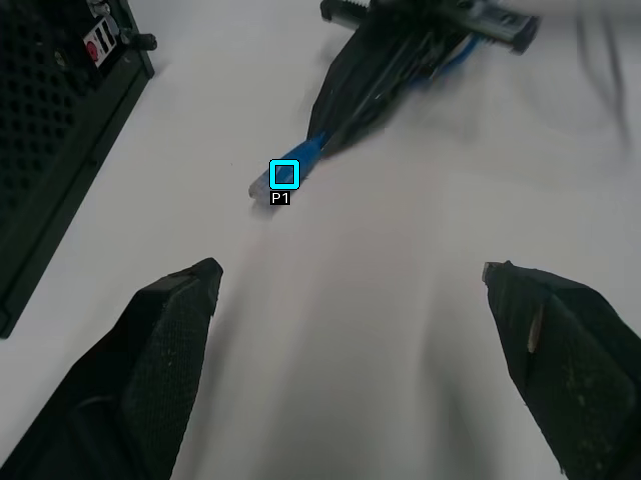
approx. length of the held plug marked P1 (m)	0.04
